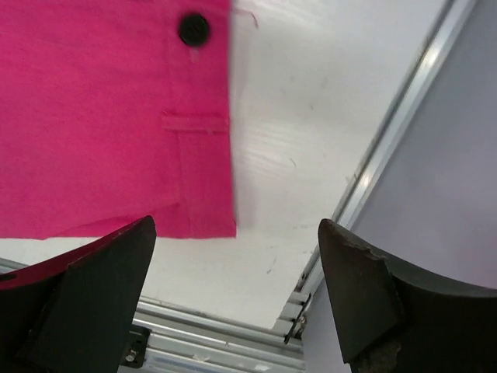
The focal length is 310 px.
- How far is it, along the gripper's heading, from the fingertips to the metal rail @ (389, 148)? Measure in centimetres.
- About 10.1 centimetres.
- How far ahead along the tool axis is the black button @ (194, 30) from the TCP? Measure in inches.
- About 5.2 inches.
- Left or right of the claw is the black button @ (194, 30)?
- Left.
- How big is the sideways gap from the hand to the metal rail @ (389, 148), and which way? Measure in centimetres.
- Right: 11.9 centimetres.
